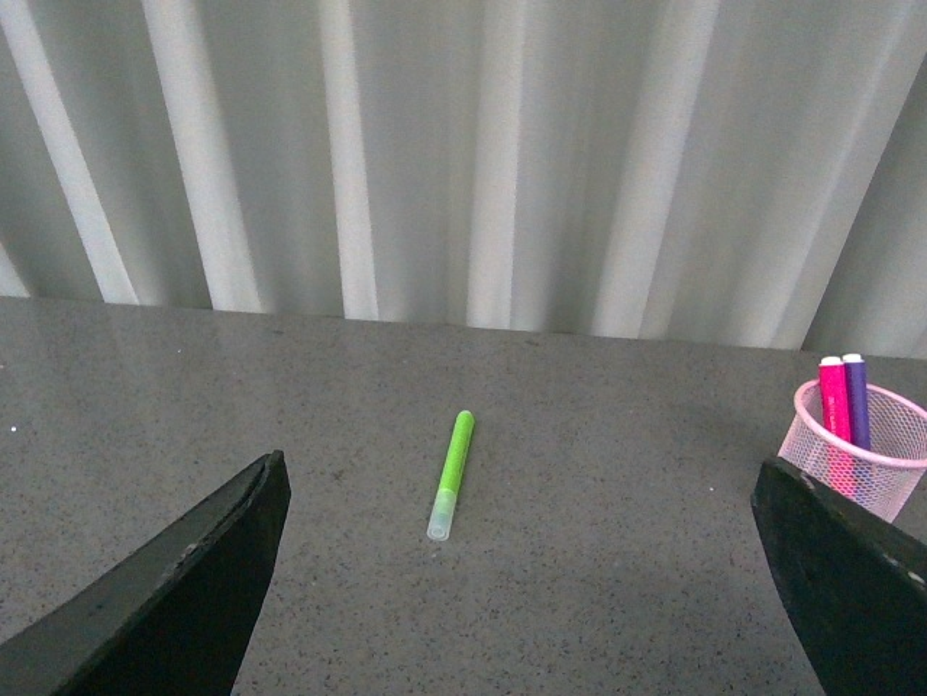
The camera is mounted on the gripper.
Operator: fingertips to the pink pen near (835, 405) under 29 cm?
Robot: No.
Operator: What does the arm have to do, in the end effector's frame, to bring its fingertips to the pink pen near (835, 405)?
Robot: 24.2 cm right, 15.2 cm down and 24.0 cm forward.
